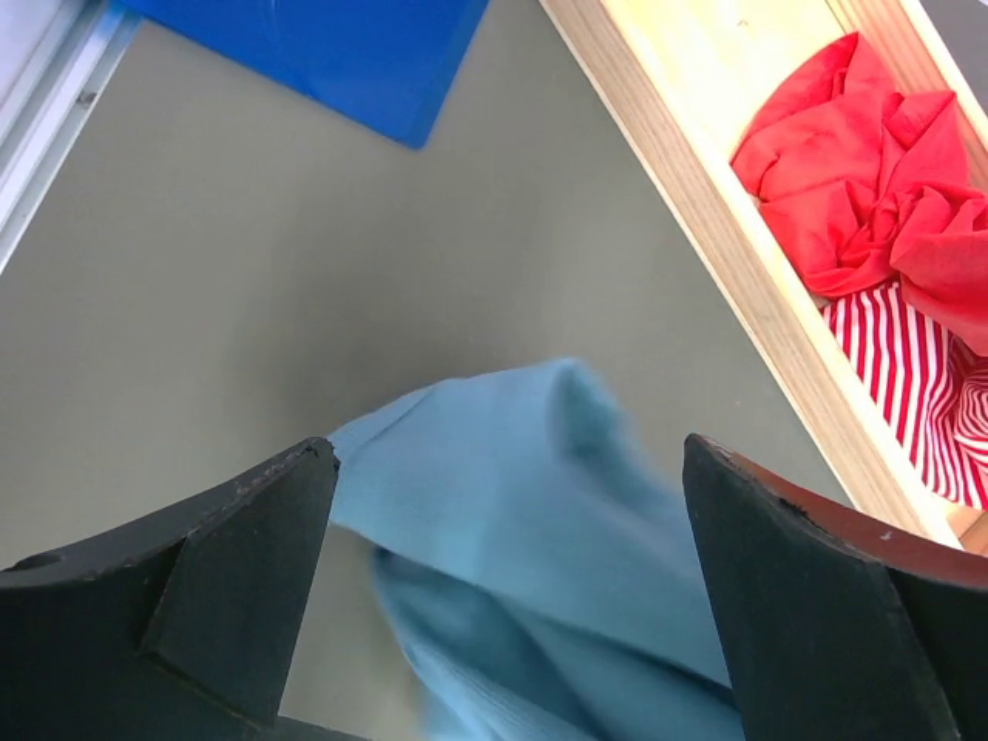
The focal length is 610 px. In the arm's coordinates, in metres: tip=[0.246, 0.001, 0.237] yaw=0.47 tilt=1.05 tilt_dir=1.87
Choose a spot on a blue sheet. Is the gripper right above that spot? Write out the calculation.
Blue sheet: at (536, 567)
Where the gripper would land: (405, 459)
Offset right in the image ≈ 0.066 m
Offset up in the image ≈ -0.058 m
Image right, in the arm's axes = (cos(yaw), sin(yaw)) = (cos(0.47), sin(0.47)) = (0.892, 0.453)
Image up, in the arm's axes = (-sin(yaw), cos(yaw)) = (-0.453, 0.892)
Move = offset right · image right + offset up · image up = 0.066 · (0.892, 0.453) + (-0.058) · (-0.453, 0.892) = (0.085, -0.022) m
Target = tip + move = (0.246, 0.001) + (0.085, -0.022) = (0.331, -0.021) m
Distance to move = √(0.085² + (-0.022)²) = 0.088 m
Lined up (within 0.02 m)? 0.088 ≥ 0.02, so no
